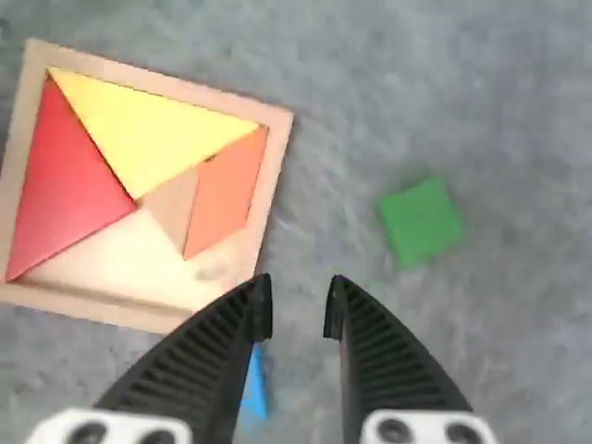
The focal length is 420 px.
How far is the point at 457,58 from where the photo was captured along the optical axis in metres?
0.222

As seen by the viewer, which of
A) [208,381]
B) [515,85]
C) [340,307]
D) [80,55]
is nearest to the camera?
[208,381]

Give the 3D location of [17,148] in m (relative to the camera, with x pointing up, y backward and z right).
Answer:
(0.033, -0.201, -0.131)

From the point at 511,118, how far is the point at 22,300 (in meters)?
0.272

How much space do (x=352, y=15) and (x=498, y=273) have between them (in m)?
0.161

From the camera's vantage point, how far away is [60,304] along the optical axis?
216mm

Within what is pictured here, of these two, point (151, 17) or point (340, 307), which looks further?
point (151, 17)

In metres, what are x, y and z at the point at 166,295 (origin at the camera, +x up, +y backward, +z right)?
(-0.040, -0.219, -0.065)

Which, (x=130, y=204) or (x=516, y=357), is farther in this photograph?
(x=516, y=357)

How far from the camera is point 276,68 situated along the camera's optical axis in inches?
8.44

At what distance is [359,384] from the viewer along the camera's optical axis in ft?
0.287

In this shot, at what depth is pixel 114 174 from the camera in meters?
0.203

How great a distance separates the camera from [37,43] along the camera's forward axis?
0.644ft

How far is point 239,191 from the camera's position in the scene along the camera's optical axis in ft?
0.686

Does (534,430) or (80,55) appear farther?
(534,430)

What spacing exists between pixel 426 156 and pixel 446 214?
1.28 inches

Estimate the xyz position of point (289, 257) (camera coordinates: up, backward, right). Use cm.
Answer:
(-2.2, -22.7, -0.1)

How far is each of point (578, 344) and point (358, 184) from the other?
163 mm

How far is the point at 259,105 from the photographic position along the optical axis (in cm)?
20.5

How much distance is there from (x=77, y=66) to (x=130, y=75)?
25 millimetres

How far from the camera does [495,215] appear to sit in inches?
9.18

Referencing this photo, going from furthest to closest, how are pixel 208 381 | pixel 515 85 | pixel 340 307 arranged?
1. pixel 515 85
2. pixel 340 307
3. pixel 208 381

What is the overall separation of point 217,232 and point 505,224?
0.517 feet
